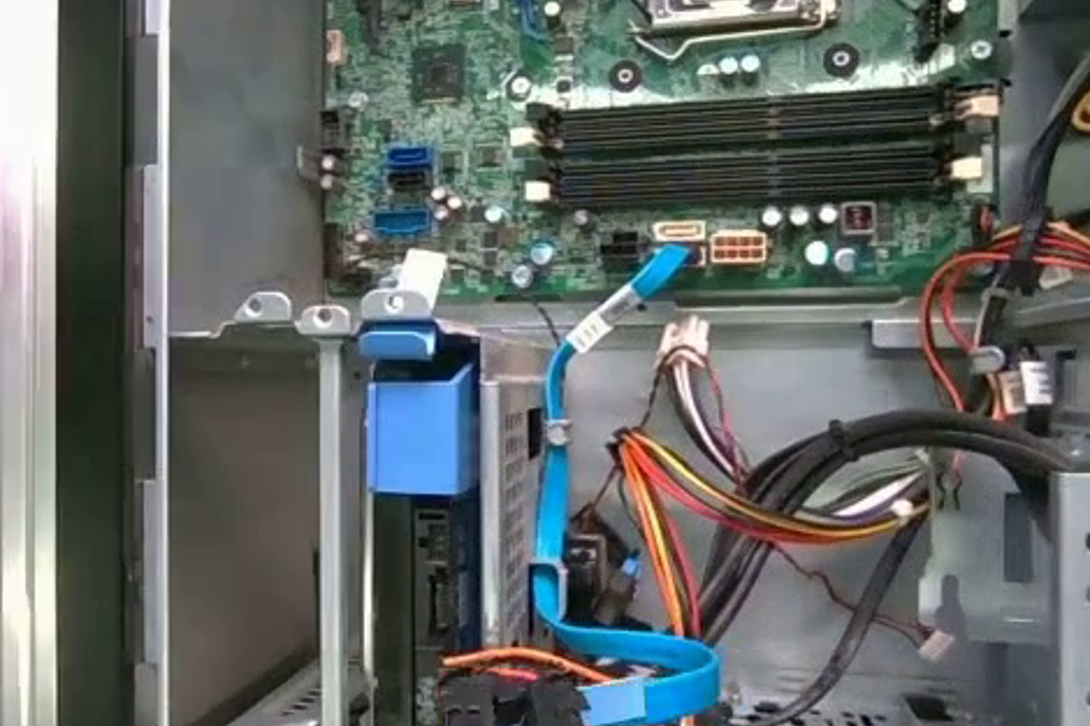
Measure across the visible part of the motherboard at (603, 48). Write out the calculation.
Physical size ≈ 24.8 cm
Edges: (325, 48), (998, 48)
Size in the image = 998 - 325 = 673 px
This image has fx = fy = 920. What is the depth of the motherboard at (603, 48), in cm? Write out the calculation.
Distance = focal length * physical size / size in the image = 920 * 24.8 / 673 = 33.9 cm
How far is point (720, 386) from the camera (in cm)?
34.8
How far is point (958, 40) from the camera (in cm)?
32.2
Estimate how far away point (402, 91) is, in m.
0.363
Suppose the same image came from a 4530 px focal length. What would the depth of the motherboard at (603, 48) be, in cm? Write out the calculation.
Distance = focal length * physical size / size in the image = 4530 * 24.8 / 673 = 166.9 cm
